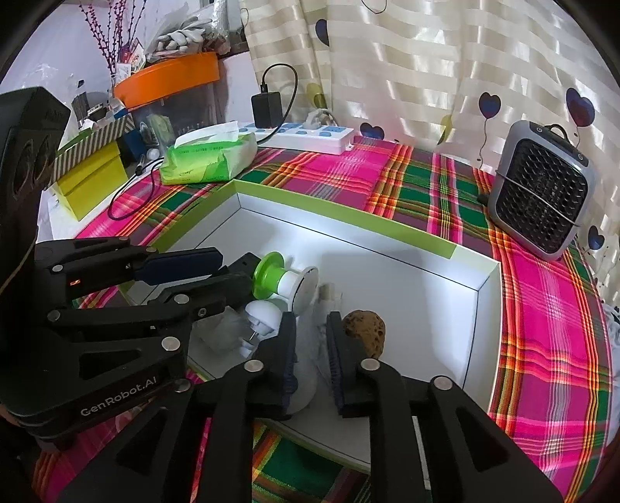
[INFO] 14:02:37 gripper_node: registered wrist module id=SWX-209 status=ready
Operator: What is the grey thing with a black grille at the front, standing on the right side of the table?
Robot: It looks like a small portable heater or fan.
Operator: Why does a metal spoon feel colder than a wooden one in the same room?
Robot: Metal conducts heat away from your hand faster than wood does.
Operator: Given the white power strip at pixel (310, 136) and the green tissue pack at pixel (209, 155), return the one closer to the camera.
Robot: the green tissue pack
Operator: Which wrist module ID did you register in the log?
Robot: The wrist module ID I registered is SWX-209.
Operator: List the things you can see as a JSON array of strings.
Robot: ["black gripper", "open white box", "brown lumpy ball", "green and white round object", "white plug", "green tissue pack", "power strip", "black adapter", "grey device with black grille", "container with orange lid", "plaid tablecloth", "curtains"]
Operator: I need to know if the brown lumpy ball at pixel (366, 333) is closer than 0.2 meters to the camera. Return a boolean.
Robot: true
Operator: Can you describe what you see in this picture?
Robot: My black gripper is reaching into an open white box holding a few small objects, on a table with a bright plaid cloth in front of pale curtains.
